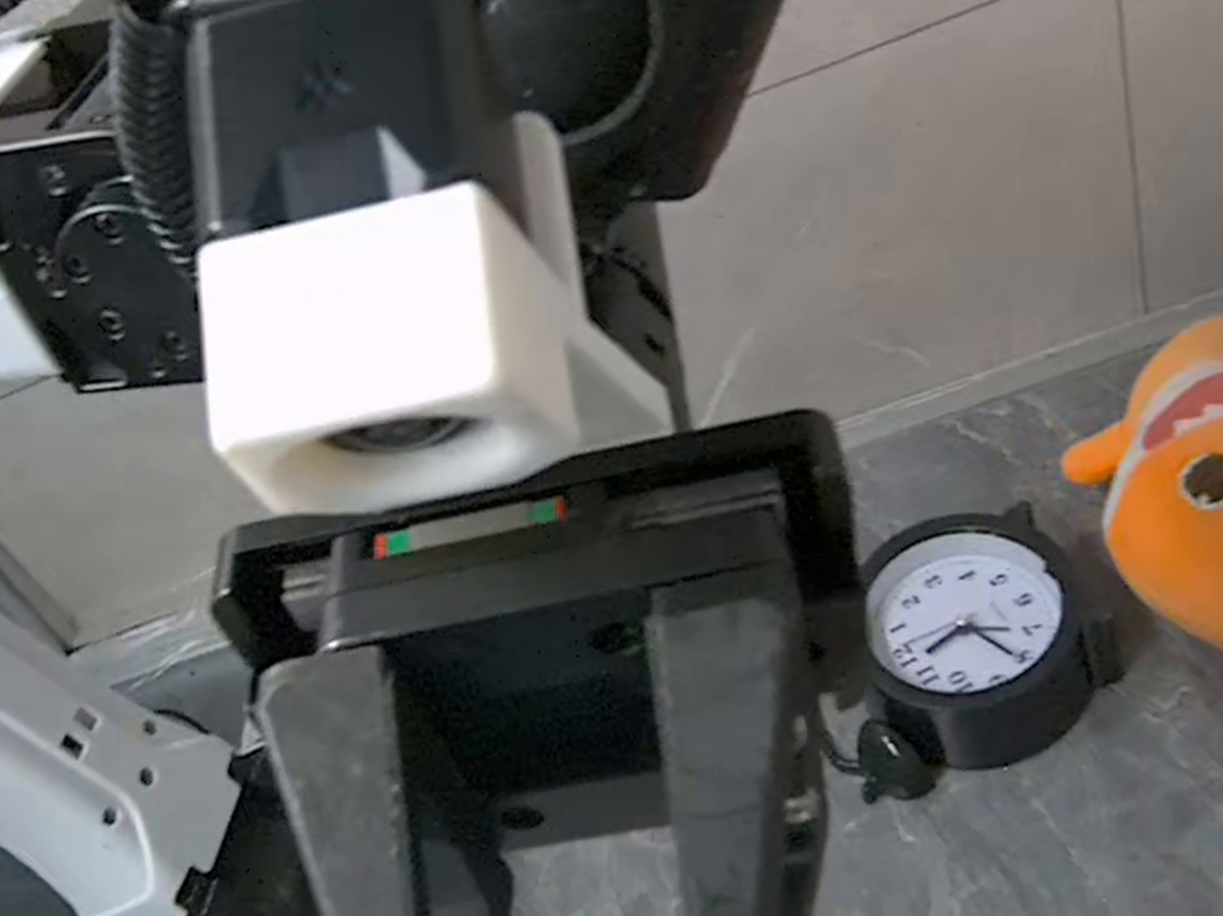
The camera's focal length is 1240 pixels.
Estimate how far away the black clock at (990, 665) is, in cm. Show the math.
True span ≈ 10.8 cm
Edges: (960, 514), (1010, 763)
Span in pixels = √((1010 - 960)² + (763 - 514)²) = 254 px
Depth = focal length · true span / span in pixels = 1240 · 10.8 / 254 = 52.7 cm
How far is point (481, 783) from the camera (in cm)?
21.1
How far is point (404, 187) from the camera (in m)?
0.12
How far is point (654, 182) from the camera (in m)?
0.23
